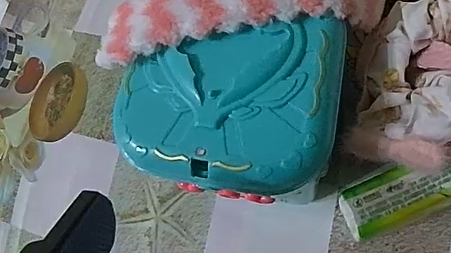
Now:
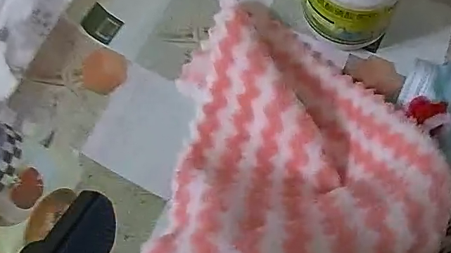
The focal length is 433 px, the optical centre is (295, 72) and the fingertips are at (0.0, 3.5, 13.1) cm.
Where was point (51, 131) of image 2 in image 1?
[47, 23]
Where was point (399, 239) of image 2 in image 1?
out of view
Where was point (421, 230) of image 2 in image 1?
out of view
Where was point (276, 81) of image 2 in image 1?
out of view
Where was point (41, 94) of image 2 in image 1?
out of view
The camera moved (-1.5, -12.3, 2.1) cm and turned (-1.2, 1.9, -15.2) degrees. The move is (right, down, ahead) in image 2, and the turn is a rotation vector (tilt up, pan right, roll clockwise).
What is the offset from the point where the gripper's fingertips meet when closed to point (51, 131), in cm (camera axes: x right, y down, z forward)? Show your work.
Same point in image 1: (47, 23)
Lens distortion: too large to triangulate
Depth by eye ≈ 23.9 cm
Right of the camera ≈ -15.3 cm
Down from the camera ≈ 3.7 cm
Offset = (right, down, depth) − fingertips = (-15.3, 3.7, 23.9) − (0.0, 3.5, 13.1) = (-15.3, 0.2, 10.8) cm
Between the fingers? no
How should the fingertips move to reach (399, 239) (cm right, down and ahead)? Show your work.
Same point in image 1: out of view, so can't triangulate
Depth by eye ≈ 16.0 cm
Right of the camera ≈ 4.2 cm
Down from the camera ≈ 6.7 cm
Offset = (right, down, depth) − fingertips = (4.2, 6.7, 16.0) − (0.0, 3.5, 13.1) = (4.2, 3.2, 2.9) cm
Between the fingers? no
